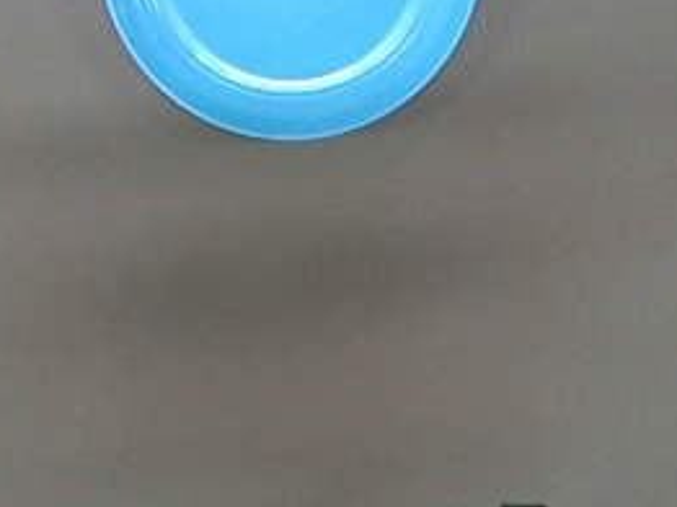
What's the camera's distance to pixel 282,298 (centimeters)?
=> 59
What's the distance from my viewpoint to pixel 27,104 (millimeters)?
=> 541
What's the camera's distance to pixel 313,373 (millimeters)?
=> 605
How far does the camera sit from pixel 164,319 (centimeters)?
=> 59
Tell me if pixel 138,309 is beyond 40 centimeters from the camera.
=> Yep
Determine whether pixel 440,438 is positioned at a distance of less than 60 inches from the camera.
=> Yep
